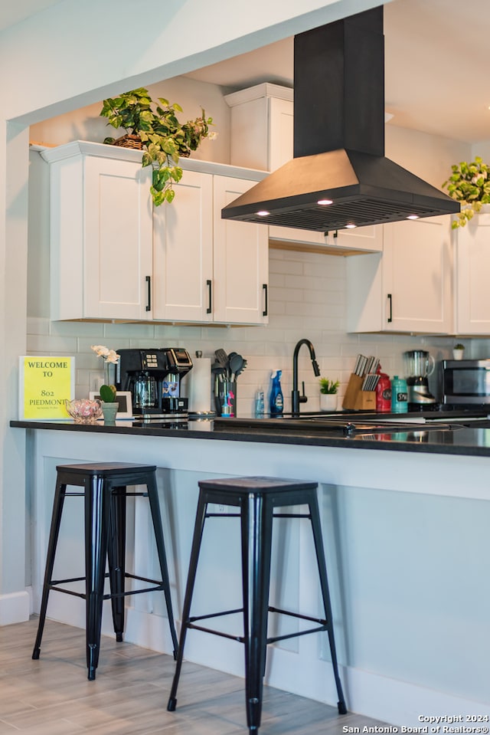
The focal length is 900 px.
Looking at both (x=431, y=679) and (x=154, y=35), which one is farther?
(x=154, y=35)

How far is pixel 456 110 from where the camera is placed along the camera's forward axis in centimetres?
573

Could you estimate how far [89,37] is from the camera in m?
3.82

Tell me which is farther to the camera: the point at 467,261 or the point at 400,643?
the point at 467,261

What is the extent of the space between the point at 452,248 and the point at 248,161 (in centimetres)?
170

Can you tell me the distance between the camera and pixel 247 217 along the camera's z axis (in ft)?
12.3

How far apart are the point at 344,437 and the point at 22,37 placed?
256cm

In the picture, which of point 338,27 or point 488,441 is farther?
point 338,27

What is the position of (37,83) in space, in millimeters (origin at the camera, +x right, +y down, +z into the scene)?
(-949, -1296, 4113)

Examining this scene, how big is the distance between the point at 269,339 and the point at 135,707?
2.80 m

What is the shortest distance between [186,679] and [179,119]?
3.17m

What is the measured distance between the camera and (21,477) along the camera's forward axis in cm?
432

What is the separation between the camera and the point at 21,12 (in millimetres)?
4090

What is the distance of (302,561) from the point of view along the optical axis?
311cm

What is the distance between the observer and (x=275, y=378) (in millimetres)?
5402

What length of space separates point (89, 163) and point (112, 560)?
193 centimetres

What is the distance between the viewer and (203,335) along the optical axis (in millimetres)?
5160

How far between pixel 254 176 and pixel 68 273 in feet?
3.99

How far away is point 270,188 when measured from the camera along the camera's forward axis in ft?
12.0

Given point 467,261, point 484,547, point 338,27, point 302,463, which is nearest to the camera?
point 484,547

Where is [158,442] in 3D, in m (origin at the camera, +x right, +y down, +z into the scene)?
(-0.36, 0.31, 3.70)

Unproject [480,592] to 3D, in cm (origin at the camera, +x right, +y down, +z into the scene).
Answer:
(69, 66, 265)

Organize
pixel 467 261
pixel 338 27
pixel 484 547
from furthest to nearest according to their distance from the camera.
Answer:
pixel 467 261 → pixel 338 27 → pixel 484 547
